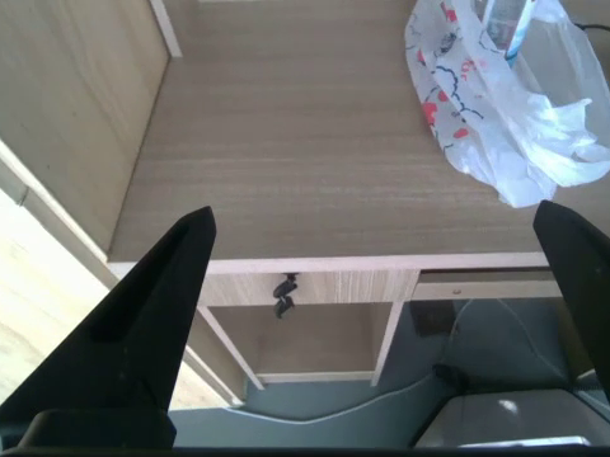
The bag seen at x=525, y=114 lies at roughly 342 millimeters from the camera.
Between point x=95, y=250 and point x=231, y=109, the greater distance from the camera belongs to point x=231, y=109.
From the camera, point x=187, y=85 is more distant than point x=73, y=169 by 192 millimeters.
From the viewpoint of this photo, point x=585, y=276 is 100 millimeters away.
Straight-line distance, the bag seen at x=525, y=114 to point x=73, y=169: 385 millimeters.
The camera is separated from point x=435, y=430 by 898 millimeters.
